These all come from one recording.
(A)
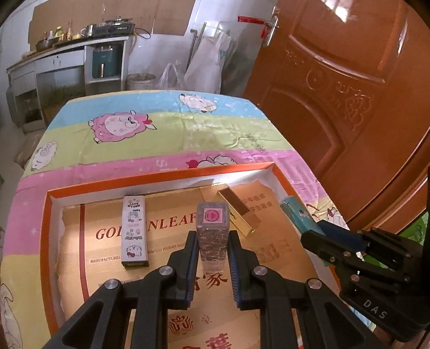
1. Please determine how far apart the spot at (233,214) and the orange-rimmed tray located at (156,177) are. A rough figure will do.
9 centimeters
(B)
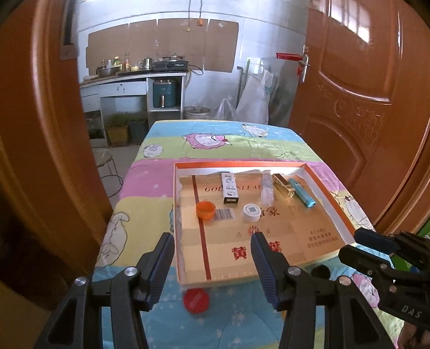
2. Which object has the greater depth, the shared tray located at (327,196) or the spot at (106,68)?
the spot at (106,68)
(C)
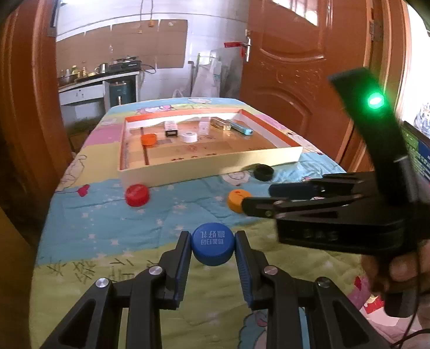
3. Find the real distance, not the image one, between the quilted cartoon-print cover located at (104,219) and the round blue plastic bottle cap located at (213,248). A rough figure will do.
13 centimeters
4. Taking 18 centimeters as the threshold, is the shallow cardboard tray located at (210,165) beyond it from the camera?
yes
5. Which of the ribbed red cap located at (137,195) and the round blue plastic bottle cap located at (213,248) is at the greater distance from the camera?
the ribbed red cap
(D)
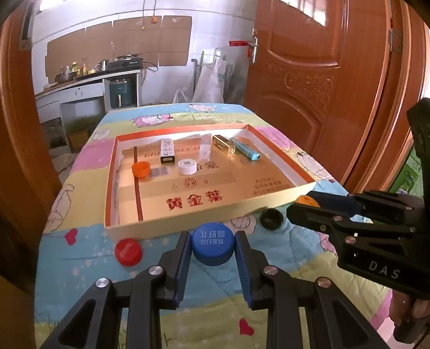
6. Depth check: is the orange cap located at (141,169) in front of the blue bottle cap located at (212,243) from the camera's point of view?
no
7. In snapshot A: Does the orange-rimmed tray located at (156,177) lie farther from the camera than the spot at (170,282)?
yes
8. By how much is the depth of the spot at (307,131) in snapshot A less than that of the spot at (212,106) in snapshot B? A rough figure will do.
141 centimeters
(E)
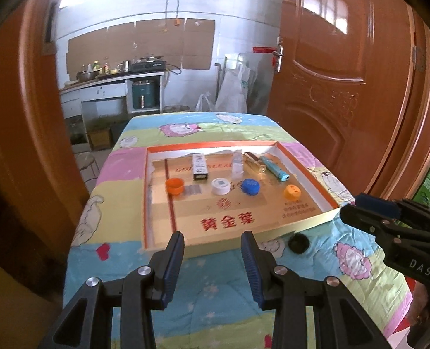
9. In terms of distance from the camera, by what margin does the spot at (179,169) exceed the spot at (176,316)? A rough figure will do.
20 centimeters
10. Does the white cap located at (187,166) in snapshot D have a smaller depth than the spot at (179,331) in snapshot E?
no
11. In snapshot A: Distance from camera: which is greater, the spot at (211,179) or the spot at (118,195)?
the spot at (211,179)
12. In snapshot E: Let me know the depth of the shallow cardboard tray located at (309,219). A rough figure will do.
22 centimeters
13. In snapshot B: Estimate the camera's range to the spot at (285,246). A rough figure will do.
24 centimeters
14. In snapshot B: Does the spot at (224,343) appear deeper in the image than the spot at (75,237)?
no
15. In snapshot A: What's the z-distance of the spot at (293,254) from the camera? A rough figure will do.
19 centimeters
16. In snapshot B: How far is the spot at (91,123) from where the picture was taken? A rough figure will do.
155 centimeters
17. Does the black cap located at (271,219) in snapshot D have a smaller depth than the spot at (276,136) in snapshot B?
yes
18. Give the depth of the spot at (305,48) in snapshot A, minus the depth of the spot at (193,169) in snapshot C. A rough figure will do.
29 centimeters
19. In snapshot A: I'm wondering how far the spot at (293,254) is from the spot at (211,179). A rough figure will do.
14 centimeters
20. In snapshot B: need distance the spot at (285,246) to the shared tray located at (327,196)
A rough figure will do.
16 centimeters
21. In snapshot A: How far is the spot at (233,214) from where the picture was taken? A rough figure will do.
19 centimeters
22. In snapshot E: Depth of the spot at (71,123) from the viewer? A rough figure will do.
140 centimeters
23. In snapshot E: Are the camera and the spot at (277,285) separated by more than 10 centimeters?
no
